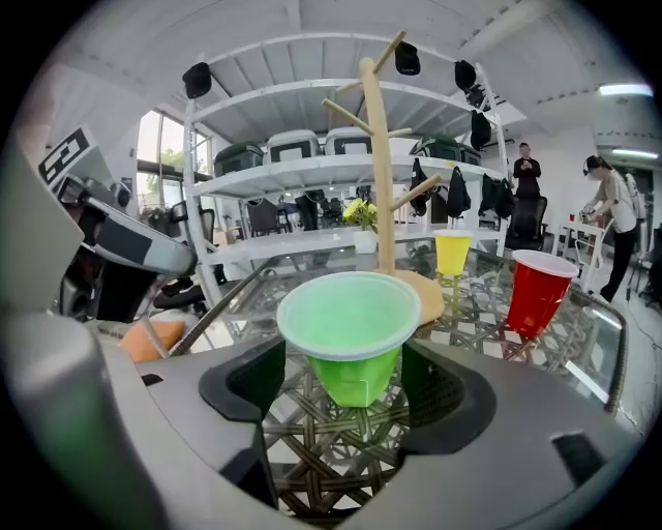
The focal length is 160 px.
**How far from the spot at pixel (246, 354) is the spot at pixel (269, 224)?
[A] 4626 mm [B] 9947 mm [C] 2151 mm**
C

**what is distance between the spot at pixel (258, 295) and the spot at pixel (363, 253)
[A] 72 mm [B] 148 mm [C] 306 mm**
C

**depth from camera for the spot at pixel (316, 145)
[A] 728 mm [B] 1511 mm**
A

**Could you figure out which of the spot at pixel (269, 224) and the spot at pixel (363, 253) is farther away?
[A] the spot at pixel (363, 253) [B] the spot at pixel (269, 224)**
B

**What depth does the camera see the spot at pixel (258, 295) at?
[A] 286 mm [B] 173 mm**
A

